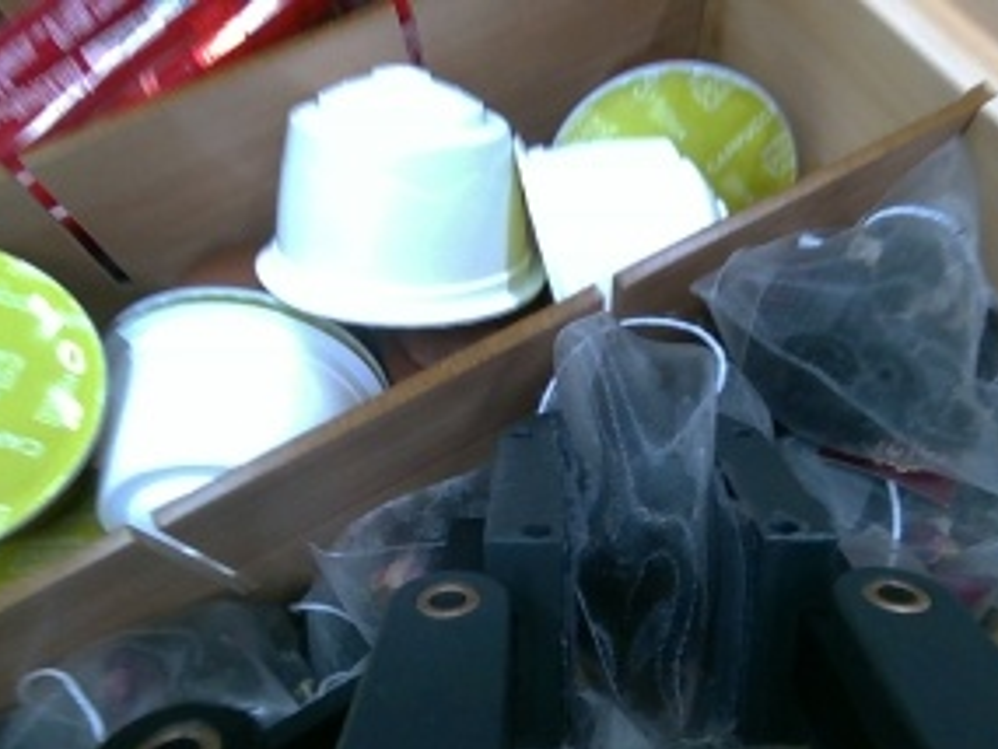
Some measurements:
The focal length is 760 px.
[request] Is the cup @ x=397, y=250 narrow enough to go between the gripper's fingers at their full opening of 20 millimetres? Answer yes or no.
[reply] no
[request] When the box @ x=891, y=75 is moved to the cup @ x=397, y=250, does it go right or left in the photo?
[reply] left
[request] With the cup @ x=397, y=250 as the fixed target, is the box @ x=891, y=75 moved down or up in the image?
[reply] down
